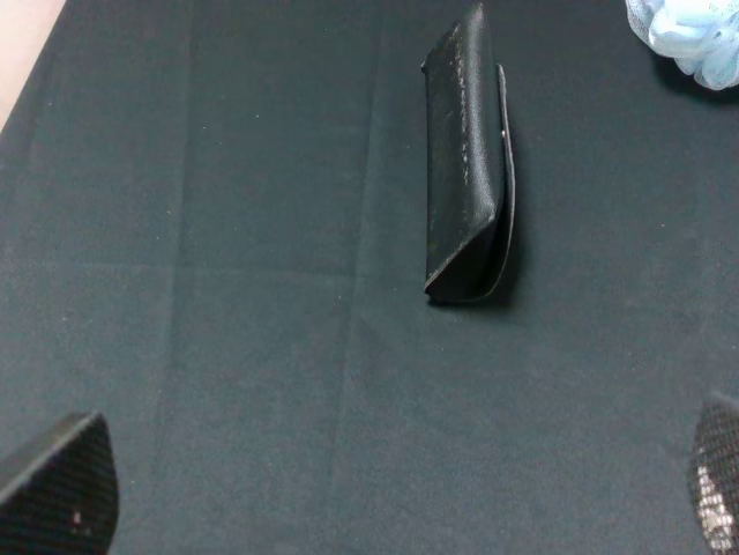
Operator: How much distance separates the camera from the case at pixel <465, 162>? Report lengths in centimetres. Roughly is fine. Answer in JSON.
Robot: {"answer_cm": 37}
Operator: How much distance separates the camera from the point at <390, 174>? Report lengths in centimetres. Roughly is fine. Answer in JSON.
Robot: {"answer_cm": 44}
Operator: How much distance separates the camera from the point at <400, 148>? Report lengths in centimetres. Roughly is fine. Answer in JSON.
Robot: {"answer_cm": 45}
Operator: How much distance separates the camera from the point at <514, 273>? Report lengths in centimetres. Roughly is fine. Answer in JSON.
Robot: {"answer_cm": 41}
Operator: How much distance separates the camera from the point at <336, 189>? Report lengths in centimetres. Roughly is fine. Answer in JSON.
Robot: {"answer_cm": 43}
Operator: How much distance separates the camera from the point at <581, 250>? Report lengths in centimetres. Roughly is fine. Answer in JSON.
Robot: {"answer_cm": 42}
